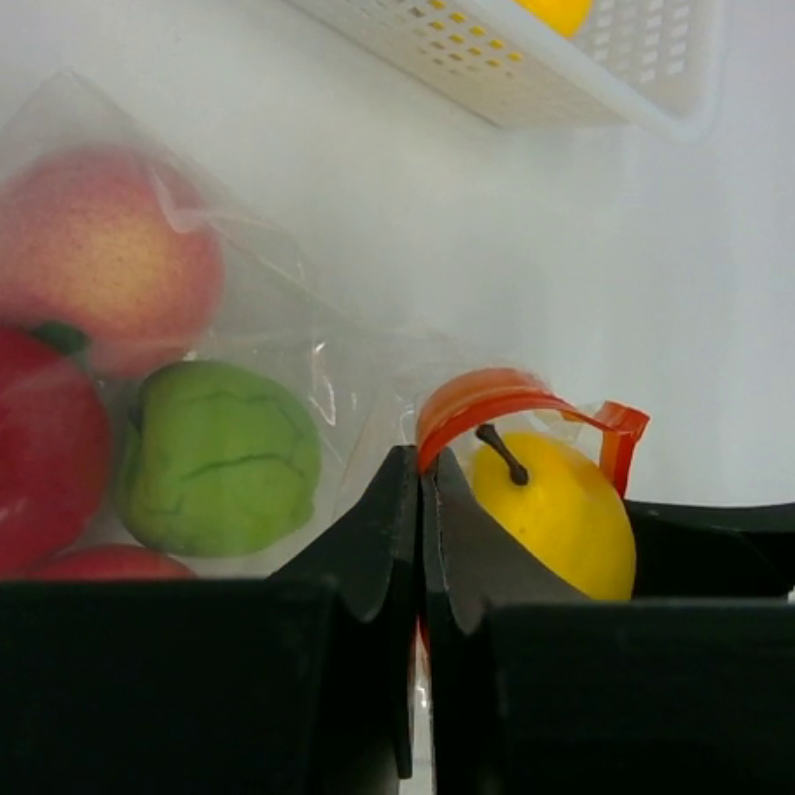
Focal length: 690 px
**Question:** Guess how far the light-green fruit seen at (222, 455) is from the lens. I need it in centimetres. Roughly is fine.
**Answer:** 21 centimetres

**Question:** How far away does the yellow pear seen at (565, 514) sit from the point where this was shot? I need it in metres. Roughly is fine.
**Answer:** 0.18 metres

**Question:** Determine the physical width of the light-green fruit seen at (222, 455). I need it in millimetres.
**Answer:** 63 millimetres

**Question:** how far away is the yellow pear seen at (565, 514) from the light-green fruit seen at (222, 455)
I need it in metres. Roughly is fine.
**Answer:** 0.11 metres

